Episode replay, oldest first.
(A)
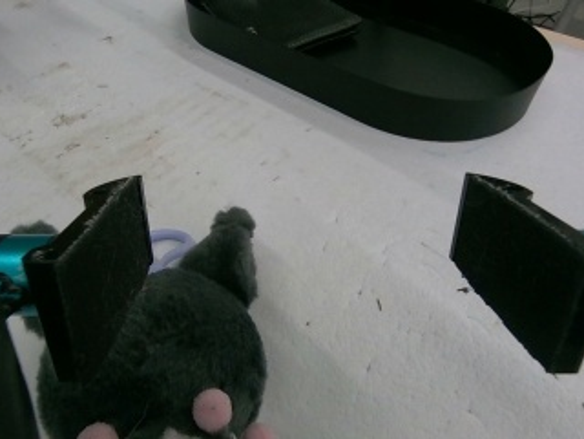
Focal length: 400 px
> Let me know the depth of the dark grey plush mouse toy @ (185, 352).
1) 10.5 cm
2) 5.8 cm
1
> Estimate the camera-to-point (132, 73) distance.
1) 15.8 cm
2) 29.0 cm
2
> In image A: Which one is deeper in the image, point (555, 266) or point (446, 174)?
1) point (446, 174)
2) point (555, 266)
1
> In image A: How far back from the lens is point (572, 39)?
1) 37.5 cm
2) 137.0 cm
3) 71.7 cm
1
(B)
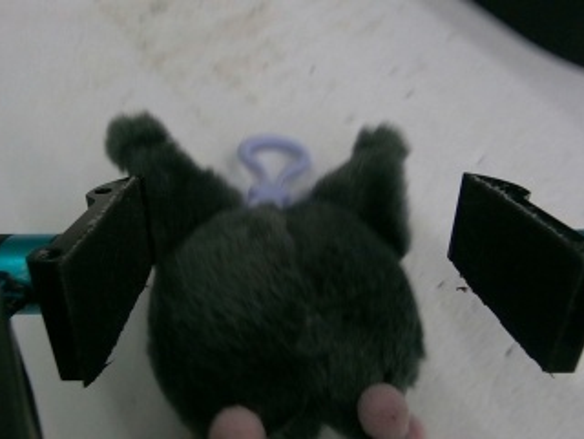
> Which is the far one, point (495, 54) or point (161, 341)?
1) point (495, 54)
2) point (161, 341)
1
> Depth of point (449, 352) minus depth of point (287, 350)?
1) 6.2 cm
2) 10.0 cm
1
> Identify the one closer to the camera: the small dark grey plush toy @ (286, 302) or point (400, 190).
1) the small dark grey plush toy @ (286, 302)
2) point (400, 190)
1
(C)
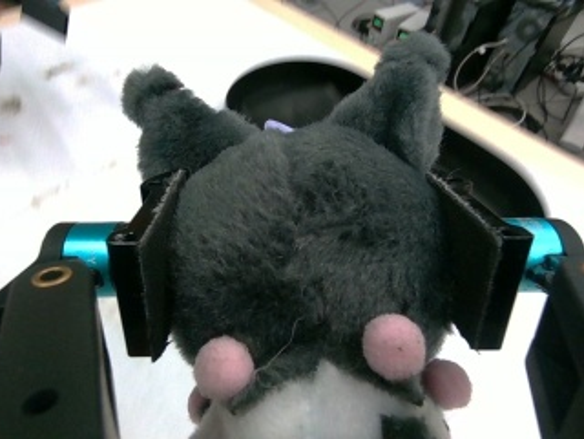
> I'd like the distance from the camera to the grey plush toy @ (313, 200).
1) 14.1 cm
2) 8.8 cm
2
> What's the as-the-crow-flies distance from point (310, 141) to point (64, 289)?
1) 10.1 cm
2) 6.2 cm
2
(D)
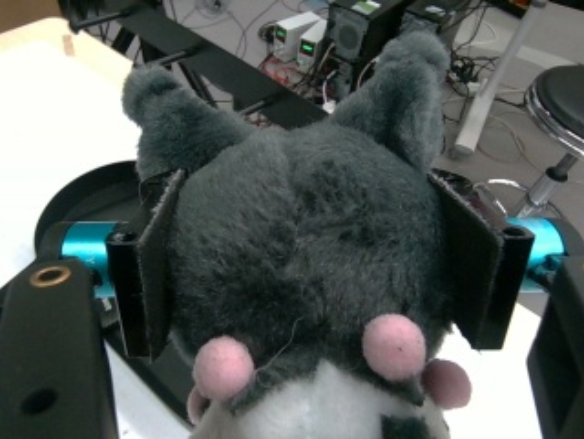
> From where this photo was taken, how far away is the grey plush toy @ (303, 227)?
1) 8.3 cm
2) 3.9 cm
1
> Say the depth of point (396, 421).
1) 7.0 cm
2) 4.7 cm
1
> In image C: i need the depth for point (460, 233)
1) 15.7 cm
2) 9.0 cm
2
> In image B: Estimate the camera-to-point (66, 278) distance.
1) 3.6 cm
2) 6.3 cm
2
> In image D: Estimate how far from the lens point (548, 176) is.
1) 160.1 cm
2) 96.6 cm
2
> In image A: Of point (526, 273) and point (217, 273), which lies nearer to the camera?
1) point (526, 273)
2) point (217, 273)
1
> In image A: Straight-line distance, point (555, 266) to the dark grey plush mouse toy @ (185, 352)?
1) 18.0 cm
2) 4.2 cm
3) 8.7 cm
3
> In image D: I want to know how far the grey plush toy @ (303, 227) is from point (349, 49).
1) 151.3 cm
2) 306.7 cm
1
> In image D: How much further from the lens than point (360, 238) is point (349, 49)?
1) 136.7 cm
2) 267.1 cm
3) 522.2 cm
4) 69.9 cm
1
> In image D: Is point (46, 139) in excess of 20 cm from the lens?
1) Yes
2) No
1
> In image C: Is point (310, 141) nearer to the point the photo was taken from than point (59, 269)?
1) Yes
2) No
2
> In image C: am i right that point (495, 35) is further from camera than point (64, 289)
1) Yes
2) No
1
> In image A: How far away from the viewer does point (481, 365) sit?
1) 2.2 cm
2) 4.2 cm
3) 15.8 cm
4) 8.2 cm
3
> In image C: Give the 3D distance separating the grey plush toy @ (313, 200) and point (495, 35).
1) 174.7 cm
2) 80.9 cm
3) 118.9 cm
1
